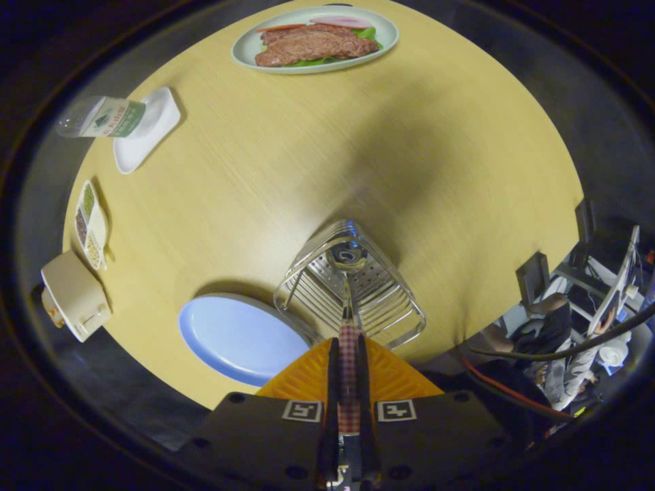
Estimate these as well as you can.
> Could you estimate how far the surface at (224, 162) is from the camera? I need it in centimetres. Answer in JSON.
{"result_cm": 21.8}
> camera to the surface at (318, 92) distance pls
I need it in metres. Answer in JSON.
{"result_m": 0.188}
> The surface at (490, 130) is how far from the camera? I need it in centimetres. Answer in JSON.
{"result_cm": 18.0}
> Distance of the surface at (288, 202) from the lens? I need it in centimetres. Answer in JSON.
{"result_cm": 23.0}
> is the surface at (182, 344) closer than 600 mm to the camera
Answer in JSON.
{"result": true}
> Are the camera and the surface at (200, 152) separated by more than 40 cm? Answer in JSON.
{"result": false}
